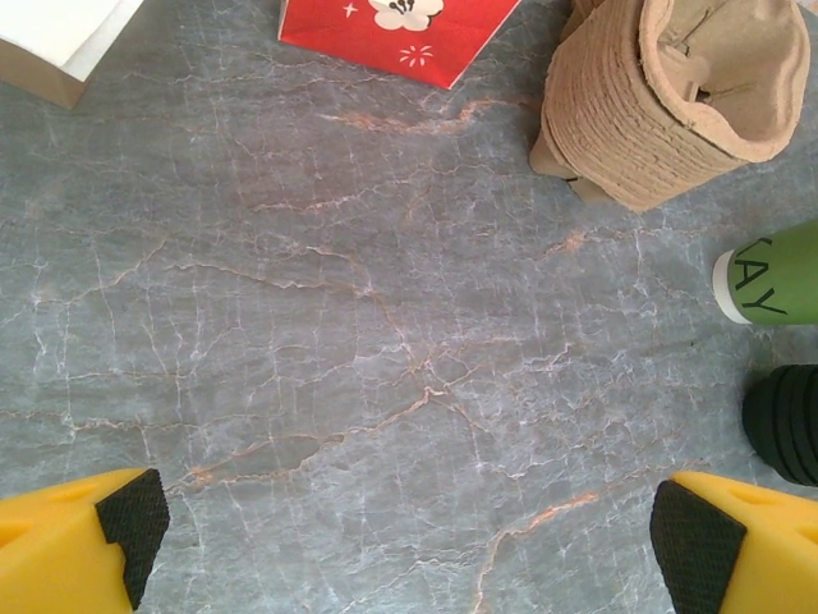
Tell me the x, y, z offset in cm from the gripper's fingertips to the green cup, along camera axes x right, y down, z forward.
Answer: (25.9, -5.4, 26.4)
